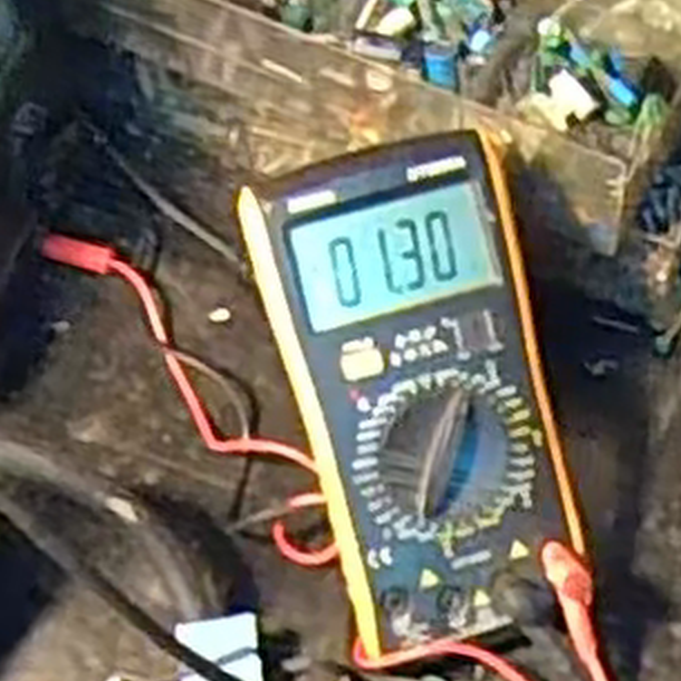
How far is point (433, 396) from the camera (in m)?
0.467
